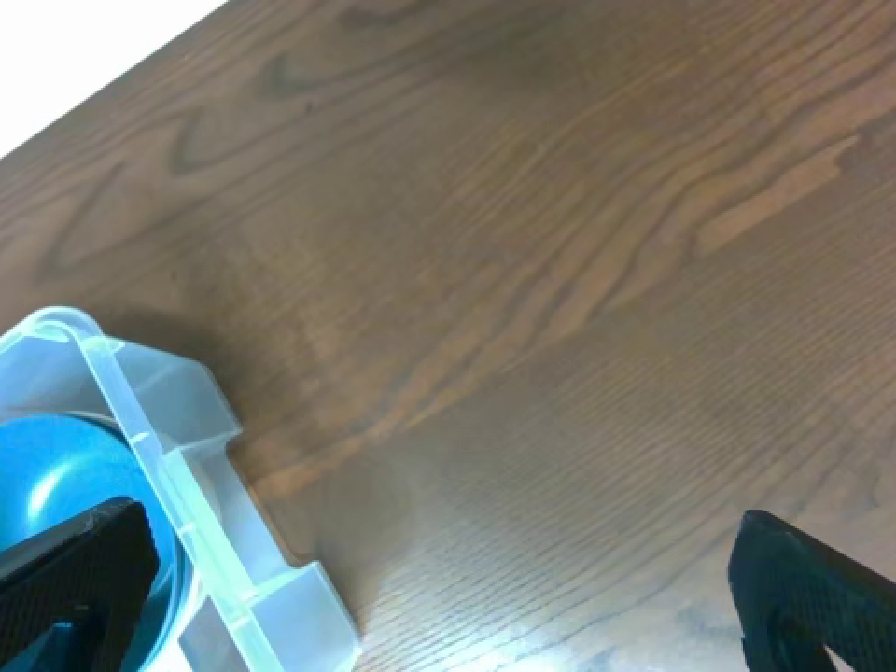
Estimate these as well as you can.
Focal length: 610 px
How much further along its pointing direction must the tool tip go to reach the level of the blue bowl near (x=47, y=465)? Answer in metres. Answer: 0.246 metres
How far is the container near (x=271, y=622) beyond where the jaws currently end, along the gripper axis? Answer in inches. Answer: 5.9 inches
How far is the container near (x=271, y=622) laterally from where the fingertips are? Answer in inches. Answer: left: 3.3 inches
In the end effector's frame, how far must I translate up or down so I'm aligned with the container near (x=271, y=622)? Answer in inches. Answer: down: 7.7 inches
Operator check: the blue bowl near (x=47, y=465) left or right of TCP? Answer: left
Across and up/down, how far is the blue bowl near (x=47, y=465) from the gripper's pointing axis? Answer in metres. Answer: left: 0.253 metres / down: 0.169 metres
